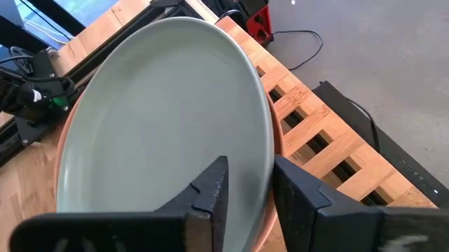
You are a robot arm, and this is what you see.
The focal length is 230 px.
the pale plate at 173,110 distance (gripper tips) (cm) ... 8.4
